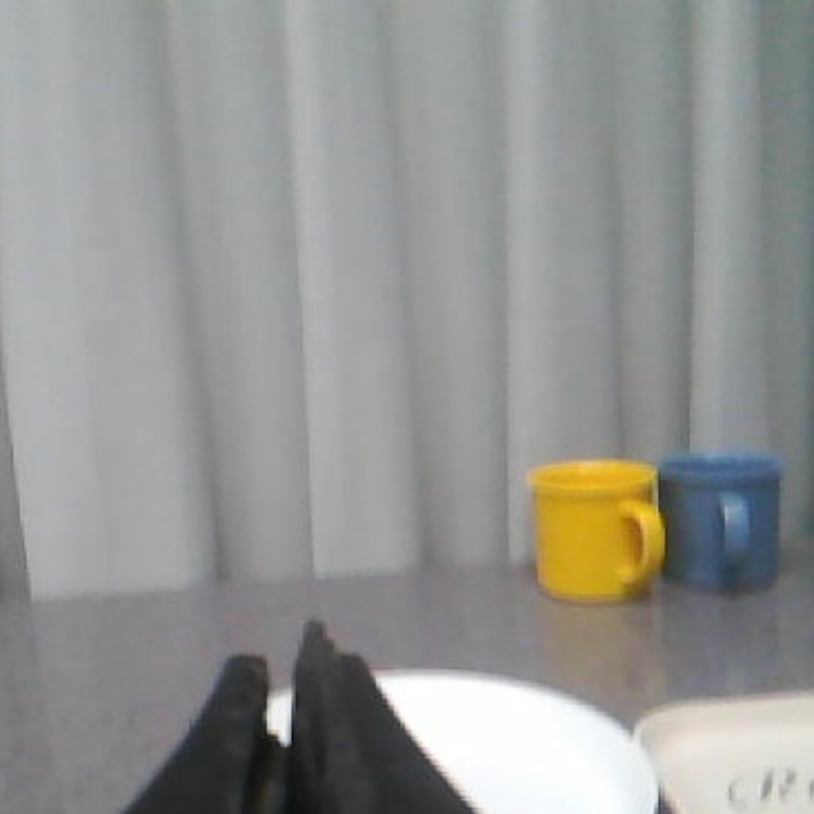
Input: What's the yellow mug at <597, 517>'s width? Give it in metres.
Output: 0.078 meters
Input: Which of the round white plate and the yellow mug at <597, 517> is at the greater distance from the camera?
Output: the yellow mug
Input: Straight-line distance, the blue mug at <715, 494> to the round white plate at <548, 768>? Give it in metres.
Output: 0.260 meters
